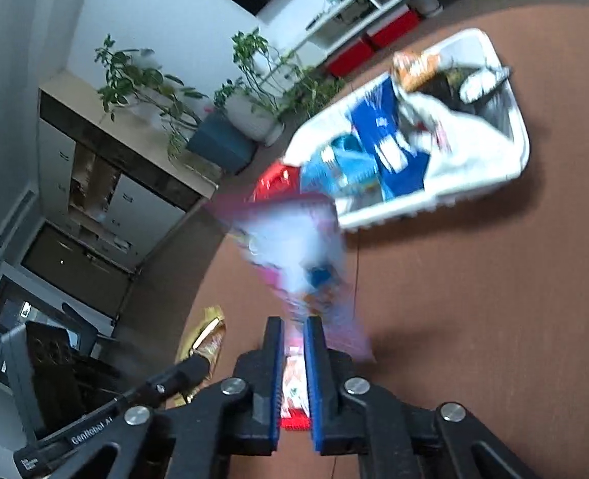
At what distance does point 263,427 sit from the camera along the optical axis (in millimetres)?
67

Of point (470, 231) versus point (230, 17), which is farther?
point (230, 17)

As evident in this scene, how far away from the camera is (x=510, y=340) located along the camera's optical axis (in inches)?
4.45

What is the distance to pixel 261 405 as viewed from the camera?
74 millimetres

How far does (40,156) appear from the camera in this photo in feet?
10.022

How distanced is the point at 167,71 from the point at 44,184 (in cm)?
300.5

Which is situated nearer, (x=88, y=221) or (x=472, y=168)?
(x=472, y=168)

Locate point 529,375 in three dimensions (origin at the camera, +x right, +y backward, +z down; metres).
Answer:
(0.100, -0.096, 0.057)

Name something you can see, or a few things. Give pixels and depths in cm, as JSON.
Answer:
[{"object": "blurred pink snack packet", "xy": [298, 260], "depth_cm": 12.4}]

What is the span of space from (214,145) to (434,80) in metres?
2.502

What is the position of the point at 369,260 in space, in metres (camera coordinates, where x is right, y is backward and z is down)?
(0.053, -0.218, 0.015)

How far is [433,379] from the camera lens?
13.4 cm

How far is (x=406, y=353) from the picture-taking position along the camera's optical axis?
0.155 metres

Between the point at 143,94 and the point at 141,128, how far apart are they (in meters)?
0.520

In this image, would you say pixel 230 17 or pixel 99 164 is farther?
pixel 99 164

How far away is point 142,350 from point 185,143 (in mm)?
1949

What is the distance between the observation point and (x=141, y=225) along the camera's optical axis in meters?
3.862

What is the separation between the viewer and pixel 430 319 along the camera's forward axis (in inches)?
6.09
